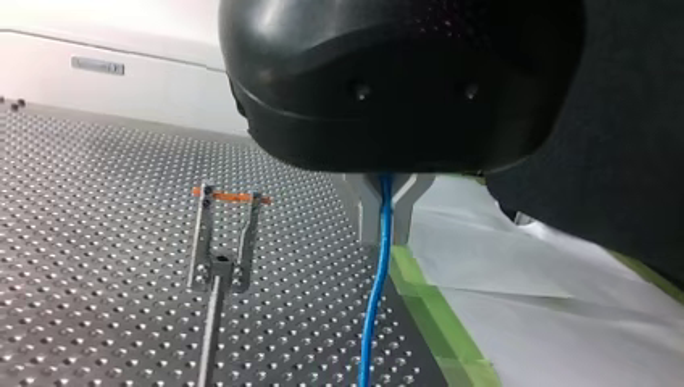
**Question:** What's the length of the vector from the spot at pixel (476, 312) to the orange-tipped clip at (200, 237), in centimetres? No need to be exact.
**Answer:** 35 centimetres

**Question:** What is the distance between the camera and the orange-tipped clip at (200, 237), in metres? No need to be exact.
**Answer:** 0.26 metres

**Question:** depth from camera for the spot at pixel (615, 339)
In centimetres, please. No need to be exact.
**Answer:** 54 centimetres

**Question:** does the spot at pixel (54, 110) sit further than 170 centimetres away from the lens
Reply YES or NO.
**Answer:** NO

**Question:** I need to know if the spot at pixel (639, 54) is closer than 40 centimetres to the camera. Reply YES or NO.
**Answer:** NO

